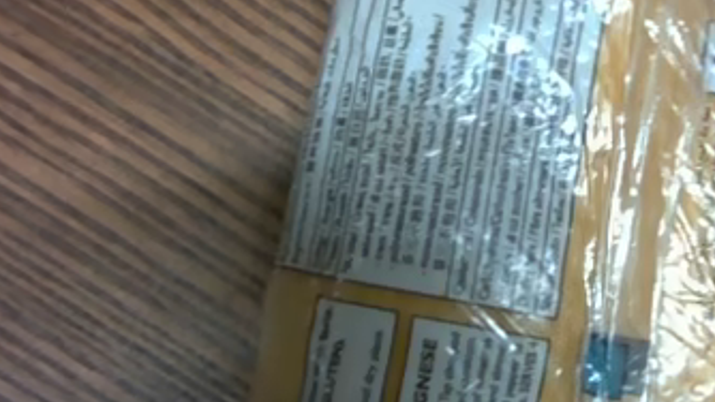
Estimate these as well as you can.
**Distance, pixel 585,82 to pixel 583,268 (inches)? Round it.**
They're about 1 inch apart.

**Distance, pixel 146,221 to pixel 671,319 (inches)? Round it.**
They're about 3 inches apart.

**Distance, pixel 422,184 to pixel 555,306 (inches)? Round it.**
They're about 1 inch apart.

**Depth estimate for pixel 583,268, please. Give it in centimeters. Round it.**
About 9 centimeters.

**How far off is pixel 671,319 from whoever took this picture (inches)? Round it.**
Roughly 4 inches from the viewpoint.

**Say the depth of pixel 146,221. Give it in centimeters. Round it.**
13 centimeters from the camera.

